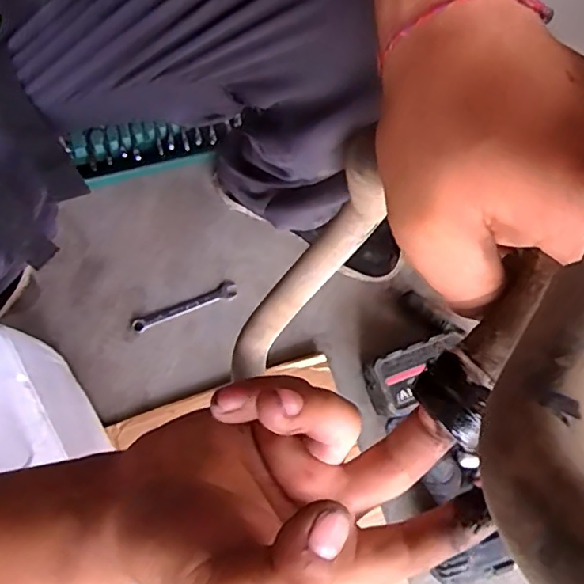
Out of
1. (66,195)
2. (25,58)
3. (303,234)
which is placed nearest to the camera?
(25,58)

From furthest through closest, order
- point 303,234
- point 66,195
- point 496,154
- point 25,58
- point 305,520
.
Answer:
point 303,234, point 66,195, point 25,58, point 305,520, point 496,154

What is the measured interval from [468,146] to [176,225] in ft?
1.99

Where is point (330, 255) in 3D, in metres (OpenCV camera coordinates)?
(0.033, -0.031, 0.490)

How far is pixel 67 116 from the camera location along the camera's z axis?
0.41m

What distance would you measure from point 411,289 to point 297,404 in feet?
1.75

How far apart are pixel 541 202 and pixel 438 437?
0.347 ft

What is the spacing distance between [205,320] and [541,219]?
22.85 inches

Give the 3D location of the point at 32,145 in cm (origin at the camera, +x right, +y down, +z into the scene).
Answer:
(-19.8, -11.2, 43.6)

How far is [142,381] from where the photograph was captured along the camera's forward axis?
698 mm

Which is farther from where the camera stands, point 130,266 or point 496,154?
point 130,266

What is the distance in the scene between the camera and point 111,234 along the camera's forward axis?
739 mm

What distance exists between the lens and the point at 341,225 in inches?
18.67

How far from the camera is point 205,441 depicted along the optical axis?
25.4 centimetres

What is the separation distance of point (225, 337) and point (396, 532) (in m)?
0.49

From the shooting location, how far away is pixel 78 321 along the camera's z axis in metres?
0.72

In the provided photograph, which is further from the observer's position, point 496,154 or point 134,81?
point 134,81

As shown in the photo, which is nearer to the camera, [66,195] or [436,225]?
[436,225]

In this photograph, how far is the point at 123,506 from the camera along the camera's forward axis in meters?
0.24

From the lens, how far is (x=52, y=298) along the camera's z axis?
0.73 m

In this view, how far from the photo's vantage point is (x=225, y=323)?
0.72 meters

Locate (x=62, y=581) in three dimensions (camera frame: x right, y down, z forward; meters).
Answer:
(-0.097, 0.122, 0.241)

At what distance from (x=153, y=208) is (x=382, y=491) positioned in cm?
58.5
